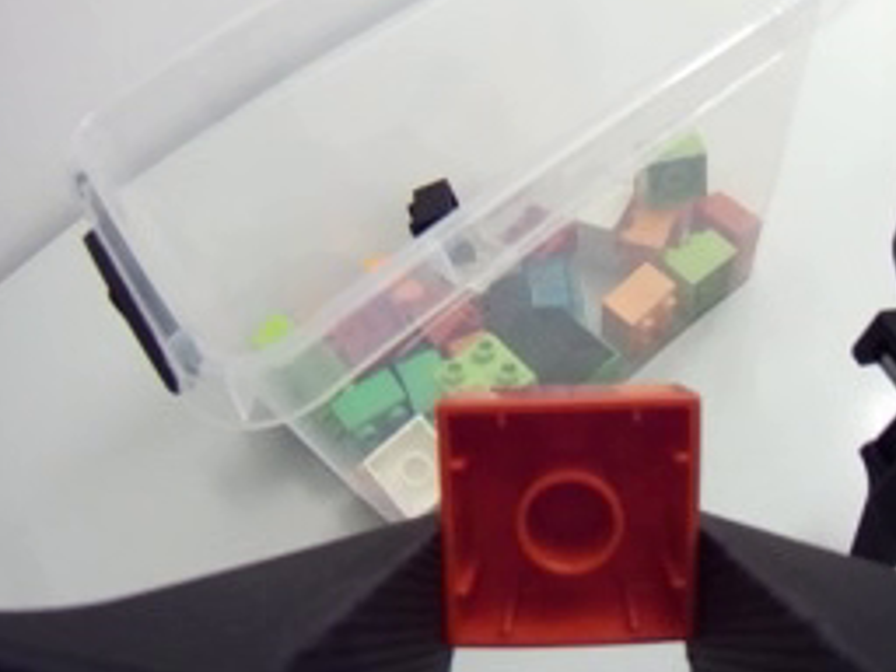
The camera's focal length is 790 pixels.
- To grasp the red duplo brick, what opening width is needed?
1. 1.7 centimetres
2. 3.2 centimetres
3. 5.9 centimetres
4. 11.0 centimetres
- 2
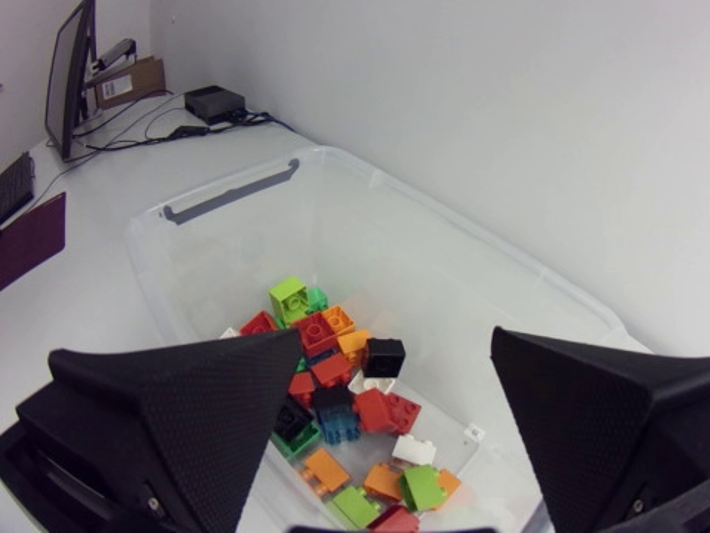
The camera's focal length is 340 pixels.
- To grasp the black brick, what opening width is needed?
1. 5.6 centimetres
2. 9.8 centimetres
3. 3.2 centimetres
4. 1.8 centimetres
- 3
